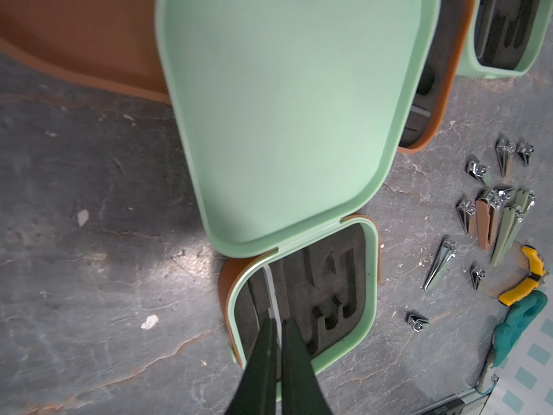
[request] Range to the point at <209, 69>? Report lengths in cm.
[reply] 6.4 cm
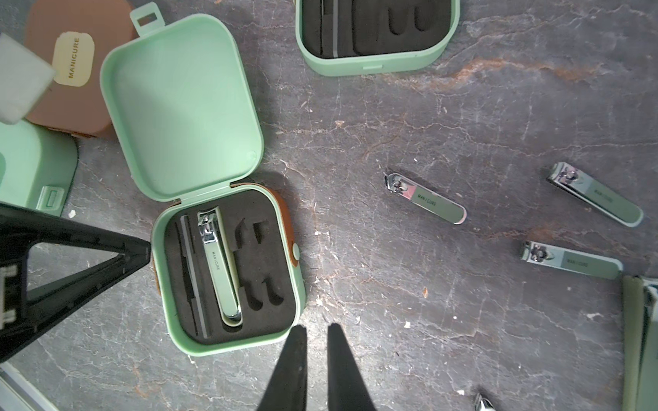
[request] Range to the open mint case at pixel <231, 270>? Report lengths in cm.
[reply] 19.8 cm
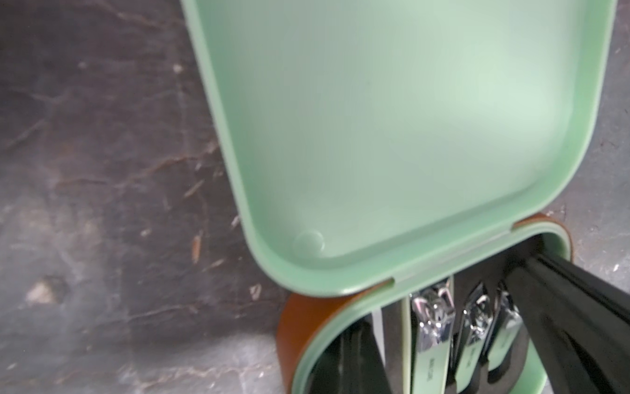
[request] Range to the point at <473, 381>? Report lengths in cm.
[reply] 13.3 cm
